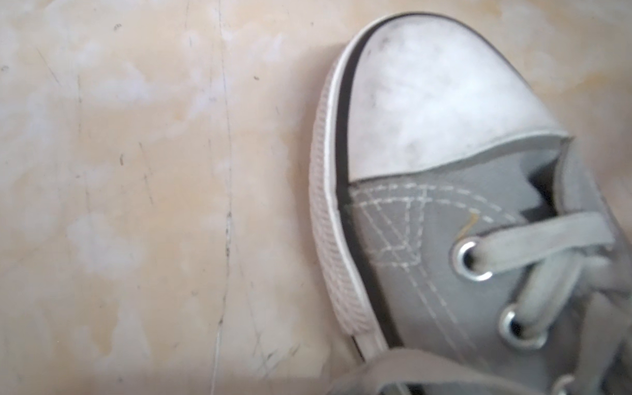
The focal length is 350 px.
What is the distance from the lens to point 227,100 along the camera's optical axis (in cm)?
13.6

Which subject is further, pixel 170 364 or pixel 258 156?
pixel 258 156

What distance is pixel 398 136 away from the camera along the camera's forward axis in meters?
0.091

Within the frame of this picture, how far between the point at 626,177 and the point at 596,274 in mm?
98

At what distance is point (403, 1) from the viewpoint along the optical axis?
0.170m

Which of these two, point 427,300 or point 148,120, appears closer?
point 427,300

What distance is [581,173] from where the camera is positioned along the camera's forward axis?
9.2 cm

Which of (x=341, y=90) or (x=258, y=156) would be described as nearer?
(x=341, y=90)

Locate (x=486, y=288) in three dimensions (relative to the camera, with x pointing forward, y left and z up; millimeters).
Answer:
(76, -38, -19)

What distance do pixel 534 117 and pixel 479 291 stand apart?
0.163 feet

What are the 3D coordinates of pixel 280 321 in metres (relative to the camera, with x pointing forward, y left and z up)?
(0.105, 0.011, -0.036)

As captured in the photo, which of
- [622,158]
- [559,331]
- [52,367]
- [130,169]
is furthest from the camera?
[622,158]

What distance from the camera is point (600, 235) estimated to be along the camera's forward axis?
81mm

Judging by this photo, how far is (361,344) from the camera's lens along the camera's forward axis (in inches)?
3.63

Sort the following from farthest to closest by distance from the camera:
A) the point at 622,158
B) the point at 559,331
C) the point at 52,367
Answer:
the point at 622,158 → the point at 52,367 → the point at 559,331

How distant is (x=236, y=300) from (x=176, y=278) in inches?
0.79

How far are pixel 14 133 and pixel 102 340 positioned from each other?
0.247ft

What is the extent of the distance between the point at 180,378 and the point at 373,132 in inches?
3.31

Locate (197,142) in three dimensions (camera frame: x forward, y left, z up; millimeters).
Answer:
(127, 43, 18)

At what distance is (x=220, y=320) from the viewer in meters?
0.103

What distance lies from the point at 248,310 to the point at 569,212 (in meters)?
0.089

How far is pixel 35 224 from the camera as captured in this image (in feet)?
0.355

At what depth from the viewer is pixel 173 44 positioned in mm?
144
